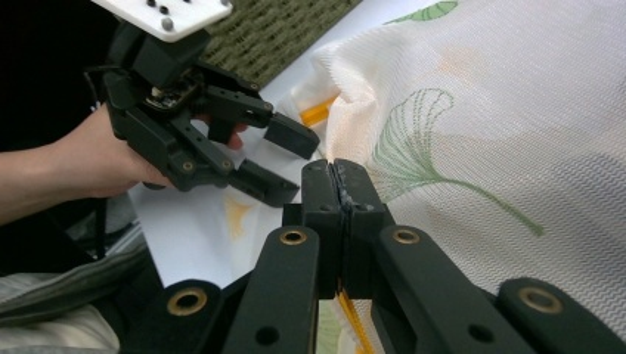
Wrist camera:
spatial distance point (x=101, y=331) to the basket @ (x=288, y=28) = 34.8 cm.
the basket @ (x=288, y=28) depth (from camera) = 30.8 cm.
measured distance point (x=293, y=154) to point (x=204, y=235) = 9.5 cm.
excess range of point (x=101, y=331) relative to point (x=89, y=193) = 5.3 cm.
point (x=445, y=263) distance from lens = 6.4 cm.
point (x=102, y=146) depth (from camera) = 22.9 cm.
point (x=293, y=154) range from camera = 26.1 cm.
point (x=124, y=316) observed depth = 35.0 cm.
